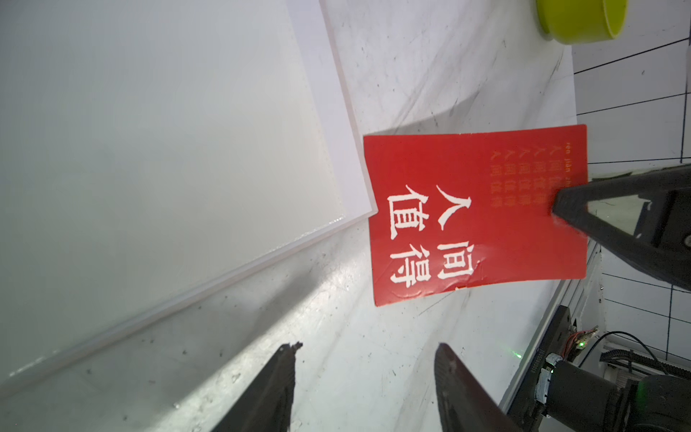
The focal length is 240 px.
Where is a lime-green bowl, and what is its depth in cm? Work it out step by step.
Location: (577, 21)
Endpoints: (540, 22), (624, 22)
Span in pixels = 624 − 540 = 84 px
Real span ≈ 8.2 cm
Depth = focal length × real span ÷ span in pixels = 240 × 8.2 ÷ 84 = 23.4 cm
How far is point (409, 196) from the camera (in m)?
0.142
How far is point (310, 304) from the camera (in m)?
0.119
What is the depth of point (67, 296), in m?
0.070
